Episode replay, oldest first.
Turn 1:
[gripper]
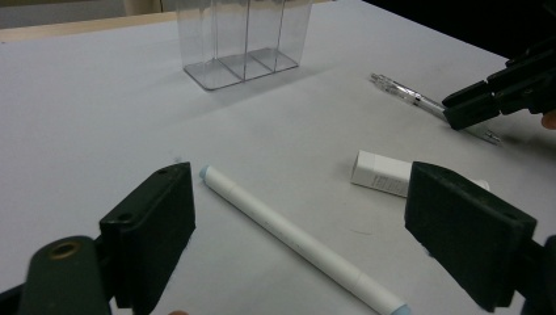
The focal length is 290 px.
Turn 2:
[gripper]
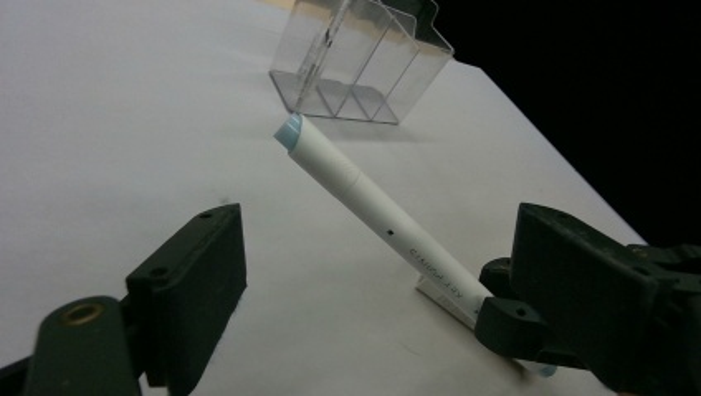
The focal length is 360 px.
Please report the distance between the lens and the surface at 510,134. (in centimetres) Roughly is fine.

about 51 cm

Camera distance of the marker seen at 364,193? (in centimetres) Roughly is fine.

about 12 cm

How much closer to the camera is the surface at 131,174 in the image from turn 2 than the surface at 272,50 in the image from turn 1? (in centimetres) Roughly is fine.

12 cm

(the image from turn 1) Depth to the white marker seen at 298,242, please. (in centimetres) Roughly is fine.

about 16 cm

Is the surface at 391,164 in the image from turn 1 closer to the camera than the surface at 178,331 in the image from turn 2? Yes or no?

no

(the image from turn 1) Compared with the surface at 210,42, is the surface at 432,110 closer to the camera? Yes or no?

no

